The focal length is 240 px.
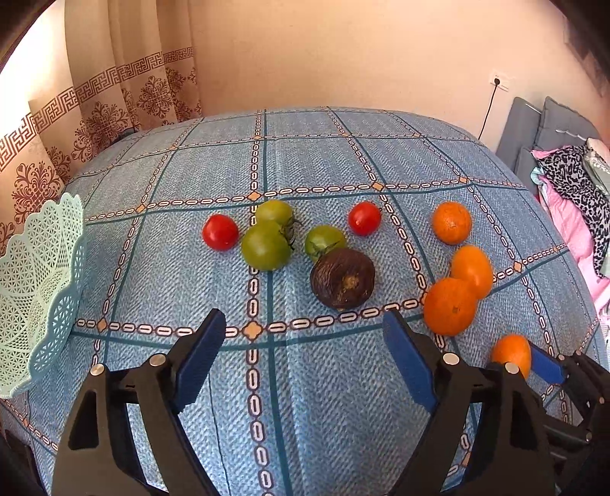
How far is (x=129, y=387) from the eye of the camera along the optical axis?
0.180ft

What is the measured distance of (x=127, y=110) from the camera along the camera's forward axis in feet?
1.263

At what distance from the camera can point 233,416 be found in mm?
108

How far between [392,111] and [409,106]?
0.721 m

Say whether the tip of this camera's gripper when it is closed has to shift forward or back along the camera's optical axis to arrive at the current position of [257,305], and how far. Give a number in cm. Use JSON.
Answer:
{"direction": "forward", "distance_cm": 2.4}

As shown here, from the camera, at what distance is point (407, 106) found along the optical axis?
90.4cm

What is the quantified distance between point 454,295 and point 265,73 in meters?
1.056

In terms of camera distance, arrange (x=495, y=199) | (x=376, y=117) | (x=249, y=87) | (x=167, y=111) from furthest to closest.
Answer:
1. (x=249, y=87)
2. (x=167, y=111)
3. (x=376, y=117)
4. (x=495, y=199)

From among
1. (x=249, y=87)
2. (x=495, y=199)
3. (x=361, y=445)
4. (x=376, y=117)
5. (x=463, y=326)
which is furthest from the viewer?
(x=249, y=87)

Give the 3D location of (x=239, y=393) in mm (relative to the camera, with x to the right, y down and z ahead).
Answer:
(-37, 85, 118)

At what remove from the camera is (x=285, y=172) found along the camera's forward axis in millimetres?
241

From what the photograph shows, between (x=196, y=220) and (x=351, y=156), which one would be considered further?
(x=351, y=156)

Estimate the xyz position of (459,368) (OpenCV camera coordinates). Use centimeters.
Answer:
(5.6, 4.2, 6.2)

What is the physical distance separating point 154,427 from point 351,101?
1159 millimetres

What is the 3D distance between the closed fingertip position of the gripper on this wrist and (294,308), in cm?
2.3

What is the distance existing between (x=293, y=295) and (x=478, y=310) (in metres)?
0.151

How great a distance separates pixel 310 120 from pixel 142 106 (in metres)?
0.567

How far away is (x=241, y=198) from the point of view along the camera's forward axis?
0.725 ft

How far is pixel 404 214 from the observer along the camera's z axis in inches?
8.30

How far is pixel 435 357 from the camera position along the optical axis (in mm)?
71

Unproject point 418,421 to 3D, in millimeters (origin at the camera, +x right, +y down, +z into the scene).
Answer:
(72, 105, 103)

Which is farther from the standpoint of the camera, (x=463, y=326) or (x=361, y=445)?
(x=463, y=326)

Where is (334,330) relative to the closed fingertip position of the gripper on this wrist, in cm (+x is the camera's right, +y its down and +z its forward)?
(2.1, 1.7, 1.4)

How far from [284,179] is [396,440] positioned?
243mm

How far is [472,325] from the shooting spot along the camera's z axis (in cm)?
14.0

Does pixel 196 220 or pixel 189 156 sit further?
pixel 189 156

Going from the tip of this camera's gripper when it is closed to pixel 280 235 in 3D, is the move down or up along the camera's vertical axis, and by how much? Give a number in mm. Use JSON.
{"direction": "up", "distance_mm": 45}
